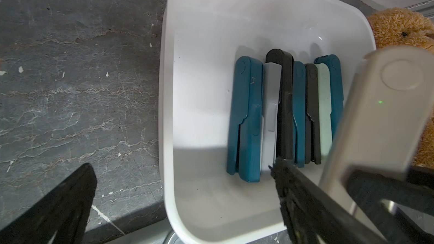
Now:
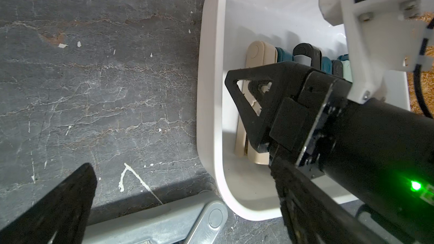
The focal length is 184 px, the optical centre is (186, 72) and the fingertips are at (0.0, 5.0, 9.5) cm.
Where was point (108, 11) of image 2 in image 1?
[55, 31]
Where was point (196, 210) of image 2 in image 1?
[159, 241]
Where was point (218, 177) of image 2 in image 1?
[169, 206]
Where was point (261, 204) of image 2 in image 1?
[223, 233]
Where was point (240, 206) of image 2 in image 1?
[193, 239]
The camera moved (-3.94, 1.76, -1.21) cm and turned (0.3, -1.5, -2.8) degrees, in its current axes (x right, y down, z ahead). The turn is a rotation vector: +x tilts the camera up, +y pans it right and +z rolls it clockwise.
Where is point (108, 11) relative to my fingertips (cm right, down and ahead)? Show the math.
Same point in image 1: (55, 31)
Lens distortion: small
Without the rotation = (55, 31) rotated by (-0.3, 1.5, 2.8) degrees = (64, 27)
Shift in x = 64 - 108 = -44 px
Pixels from centre = 64 - 186 = -122 px
Depth = (focal length · move right - pixels from centre · move ahead) / shift = (184 · (-3.94) - (-122) · (-1.21)) / (-44) = (-724.96 - 147.62) / (-44) = -872.58 / (-44) = 19.8 cm
Right of the camera ≈ -8.3 cm
Down from the camera ≈ -6.1 cm
Offset = (right, down, depth) - fingertips = (-8.3, -6.1, 19.8) - (0.0, 5.0, 9.5) = (-8.3, -11.1, 10.3) cm
Between the fingers? no
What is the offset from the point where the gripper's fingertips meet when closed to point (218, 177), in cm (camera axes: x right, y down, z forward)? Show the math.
Same point in image 1: (169, 206)
Lens distortion: small
Without the rotation = (169, 206) rotated by (-0.3, 1.5, 2.8) degrees = (167, 206)
Shift in x = 167 - 218 = -51 px
Pixels from centre = 167 - 186 = -19 px
Depth = (focal length · move right - pixels from centre · move ahead) / shift = (184 · (-3.94) - (-19) · (-1.21)) / (-51) = (-724.96 - 22.99) / (-51) = -747.95 / (-51) = 14.7 cm
Right of the camera ≈ 2.6 cm
Down from the camera ≈ 7.8 cm
Offset = (right, down, depth) - fingertips = (2.6, 7.8, 14.7) - (0.0, 5.0, 9.5) = (2.6, 2.8, 5.2) cm
Between the fingers? no
